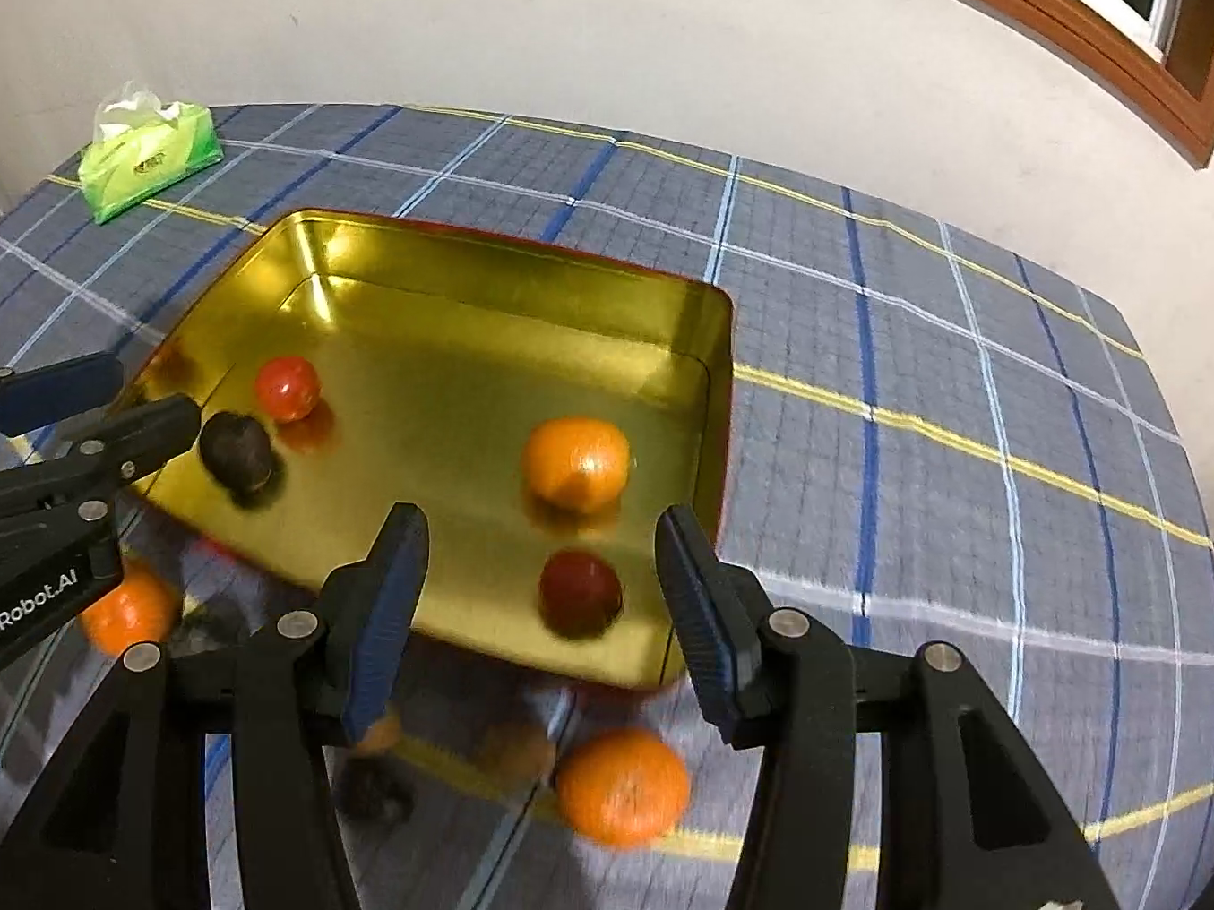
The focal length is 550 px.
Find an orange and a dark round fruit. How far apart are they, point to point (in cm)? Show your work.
Orange: pixel (621, 785), depth ≈ 12.6 cm
Dark round fruit: pixel (581, 595), depth ≈ 17.1 cm
Offset in the image plane ≈ 4.7 cm
Depth offset = 17.1 - 12.6 = 4.5 cm
Distance = sqrt(offset in the image plane^2 + depth offset^2) = sqrt(4.7^2 + 4.5^2) = 6.5 cm
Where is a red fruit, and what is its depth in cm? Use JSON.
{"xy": [287, 384], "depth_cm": 22.3}
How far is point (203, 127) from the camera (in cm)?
38.3
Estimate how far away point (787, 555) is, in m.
0.205
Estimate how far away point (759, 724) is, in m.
0.062
